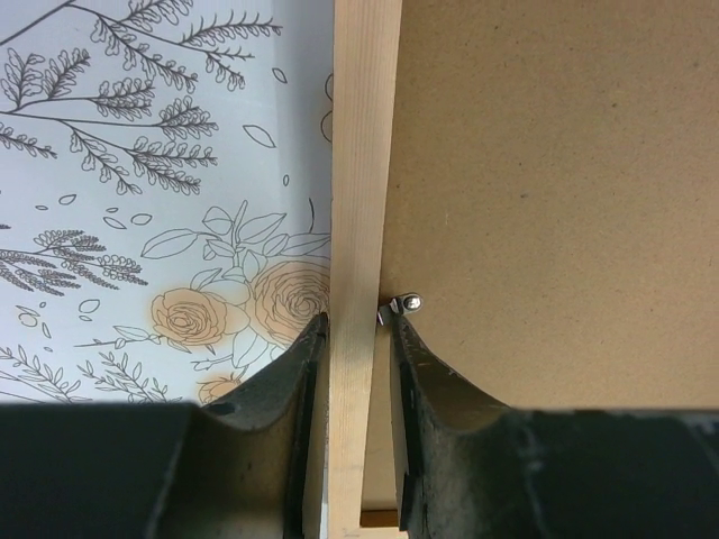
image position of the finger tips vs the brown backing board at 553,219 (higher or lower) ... lower
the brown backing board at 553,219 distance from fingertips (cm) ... 7.2
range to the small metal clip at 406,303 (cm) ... 14.9
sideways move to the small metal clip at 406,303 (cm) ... right by 1.5
